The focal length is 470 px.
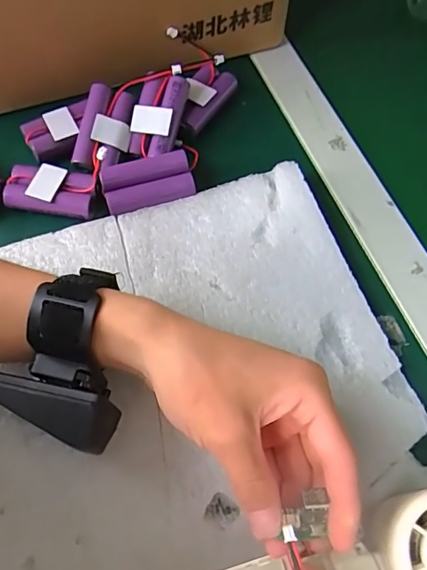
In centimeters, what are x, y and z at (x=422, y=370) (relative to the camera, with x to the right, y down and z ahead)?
(13.5, 5.6, 31.1)

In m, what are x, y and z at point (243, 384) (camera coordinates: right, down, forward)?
(0.013, 0.046, 0.214)

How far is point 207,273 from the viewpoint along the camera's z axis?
32.5 centimetres

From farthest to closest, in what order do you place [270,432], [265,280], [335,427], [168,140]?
1. [168,140]
2. [265,280]
3. [270,432]
4. [335,427]

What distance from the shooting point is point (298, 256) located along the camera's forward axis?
0.330 m

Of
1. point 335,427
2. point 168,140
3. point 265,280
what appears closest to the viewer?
point 335,427

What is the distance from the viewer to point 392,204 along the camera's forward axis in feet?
1.227

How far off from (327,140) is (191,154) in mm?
113

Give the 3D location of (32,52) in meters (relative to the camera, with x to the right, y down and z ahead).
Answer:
(-0.140, -0.178, 0.367)

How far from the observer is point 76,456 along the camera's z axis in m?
0.263

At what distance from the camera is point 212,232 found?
33.9 cm

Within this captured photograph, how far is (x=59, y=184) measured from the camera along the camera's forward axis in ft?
1.135

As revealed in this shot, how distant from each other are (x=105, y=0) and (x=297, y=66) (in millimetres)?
187

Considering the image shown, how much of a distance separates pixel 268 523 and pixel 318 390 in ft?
0.221

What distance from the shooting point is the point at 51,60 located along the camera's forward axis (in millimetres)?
378

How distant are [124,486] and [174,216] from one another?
186 millimetres

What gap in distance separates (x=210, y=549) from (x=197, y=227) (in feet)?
0.674

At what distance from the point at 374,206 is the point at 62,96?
0.271m

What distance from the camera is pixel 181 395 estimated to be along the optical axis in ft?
0.696

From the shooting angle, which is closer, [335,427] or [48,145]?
[335,427]

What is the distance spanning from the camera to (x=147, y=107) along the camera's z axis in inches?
14.45

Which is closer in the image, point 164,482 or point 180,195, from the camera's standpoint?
point 164,482

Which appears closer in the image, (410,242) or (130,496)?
(130,496)
